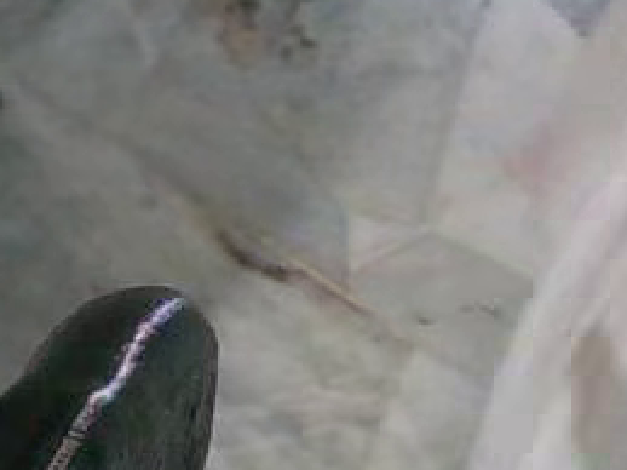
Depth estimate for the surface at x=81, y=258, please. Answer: 35.8in
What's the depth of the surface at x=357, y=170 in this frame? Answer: 38.8in
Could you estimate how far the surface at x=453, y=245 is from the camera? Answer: 37.9in
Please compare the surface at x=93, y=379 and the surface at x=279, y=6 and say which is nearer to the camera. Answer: the surface at x=93, y=379
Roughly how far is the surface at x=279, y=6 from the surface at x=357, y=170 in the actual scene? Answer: 8.2in
